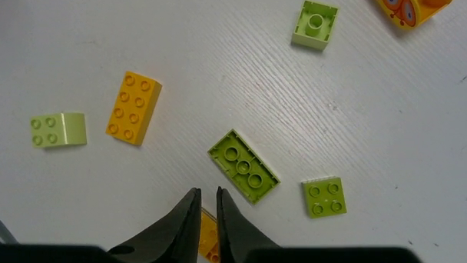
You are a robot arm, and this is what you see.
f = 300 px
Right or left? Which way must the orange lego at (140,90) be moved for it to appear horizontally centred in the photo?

right

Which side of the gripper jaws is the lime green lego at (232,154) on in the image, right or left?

right

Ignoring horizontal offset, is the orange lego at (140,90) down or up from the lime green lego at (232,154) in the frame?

up

